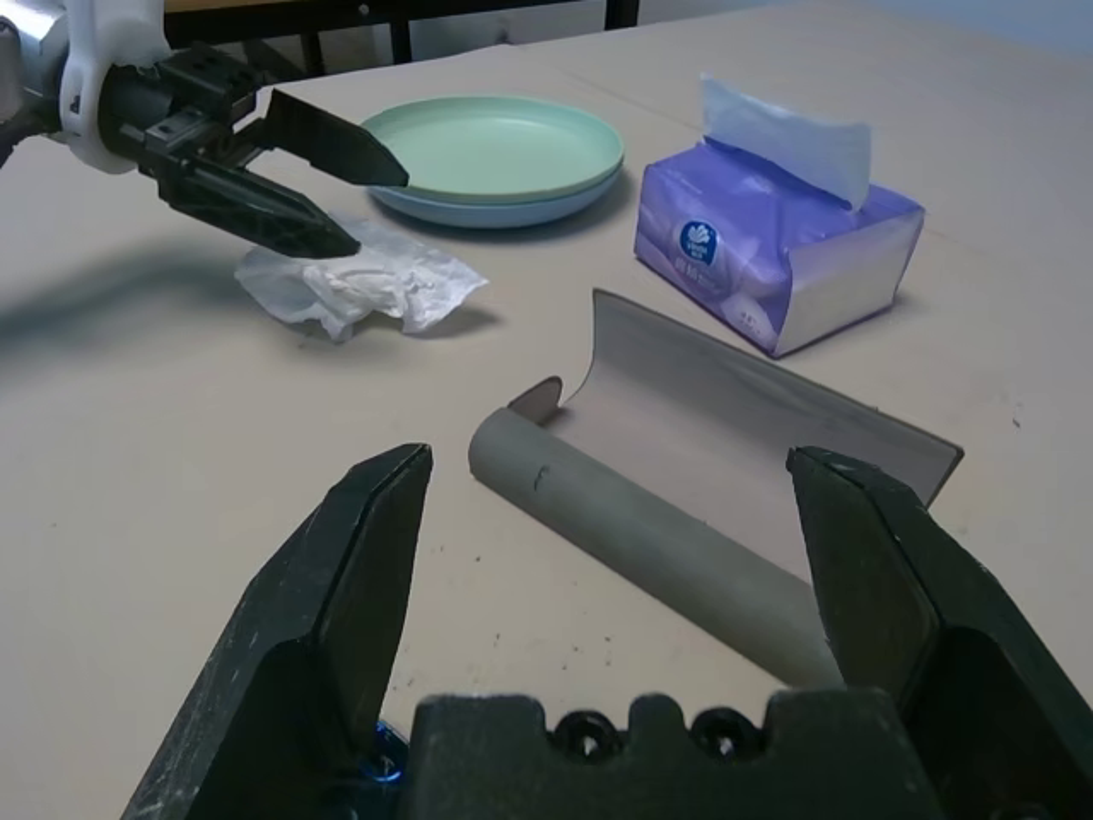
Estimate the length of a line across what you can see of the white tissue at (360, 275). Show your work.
True size ≈ 6.3 cm
Opposite edges: (336, 341), (380, 226)
Size in the image = √((380 - 336)² + (341 - 226)²) = 123 px
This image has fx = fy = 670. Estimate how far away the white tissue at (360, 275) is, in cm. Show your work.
Depth = focal length · true size / size in the image = 670 · 6.3 / 123 = 34.3 cm
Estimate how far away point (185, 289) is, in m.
0.361
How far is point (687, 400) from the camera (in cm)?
28.2
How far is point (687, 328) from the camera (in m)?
0.265
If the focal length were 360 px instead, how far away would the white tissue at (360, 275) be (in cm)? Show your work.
Depth = focal length · true size / size in the image = 360 · 6.3 / 123 = 18.4 cm
